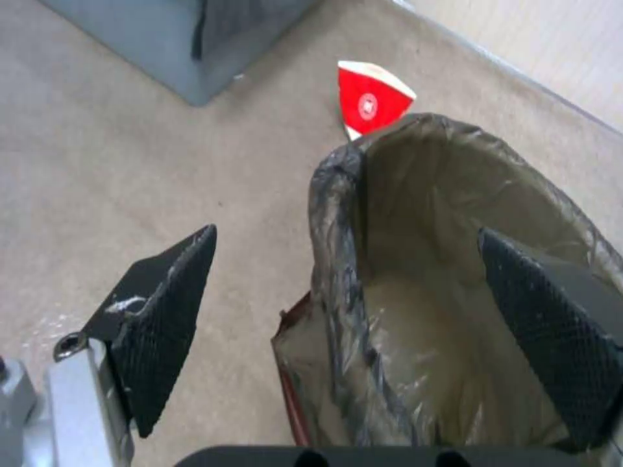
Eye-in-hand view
### Is the surface at <498, 437> less than 77 cm away from where the picture was taken?
yes

### closest to cam between the surface at <61, 114> and the surface at <533, 198>? Tell me briefly.
That's the surface at <533, 198>.

### For this image, is the camera closer to the surface at <229, 407> or not, when compared with the surface at <93, 150>?
yes

### How far off is the surface at <226, 297> from whoever took this picture (centimeters)? A rough figure will do. Tell me briefly.
Maybe 40 cm.

### In this image, is the surface at <581, 24> over 56 cm away from the camera?
yes

### How far is the surface at <581, 24> to the surface at <229, 407> (centimeters)? A rough figure will do. Tell me briefly.
Best guess: 115 cm.

### How far is the surface at <61, 114> from the surface at <498, 437> (centimeters)? A rough figure will do. Tell me briefly.
I get 64 cm.

